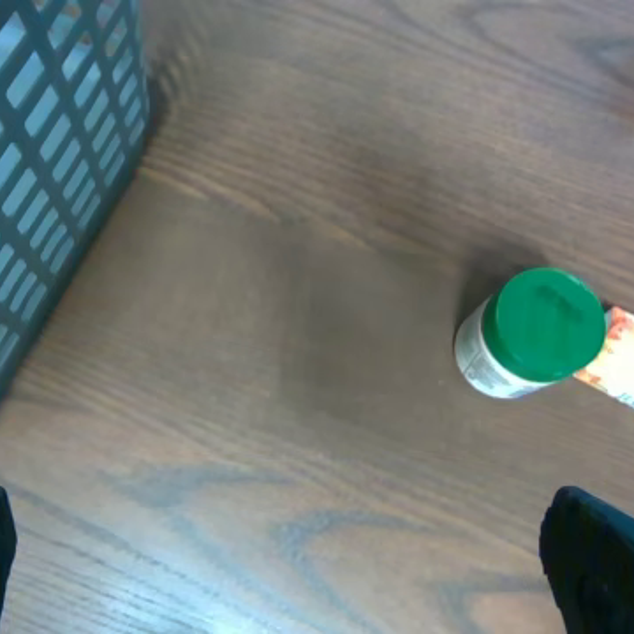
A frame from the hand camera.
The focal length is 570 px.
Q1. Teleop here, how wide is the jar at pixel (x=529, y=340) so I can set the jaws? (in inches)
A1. 2.4 in

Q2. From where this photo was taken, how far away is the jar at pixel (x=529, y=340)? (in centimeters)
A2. 33.0 cm

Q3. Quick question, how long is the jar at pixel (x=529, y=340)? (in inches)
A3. 3.8 in

